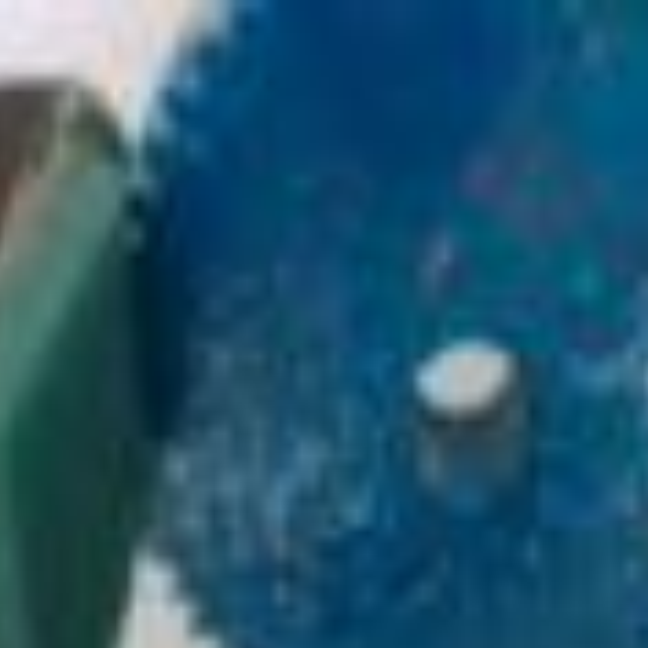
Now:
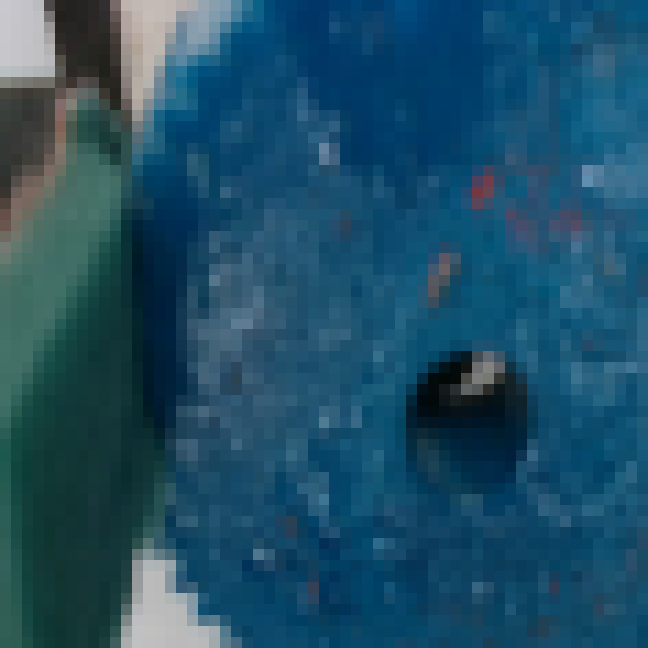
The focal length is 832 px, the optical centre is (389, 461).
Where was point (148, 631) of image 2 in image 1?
out of view
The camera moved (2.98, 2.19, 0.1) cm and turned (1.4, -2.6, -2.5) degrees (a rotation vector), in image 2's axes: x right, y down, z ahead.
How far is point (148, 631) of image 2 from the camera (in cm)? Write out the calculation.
In image 1: out of view, so can't triangulate
Depth ≈ 40.1 cm
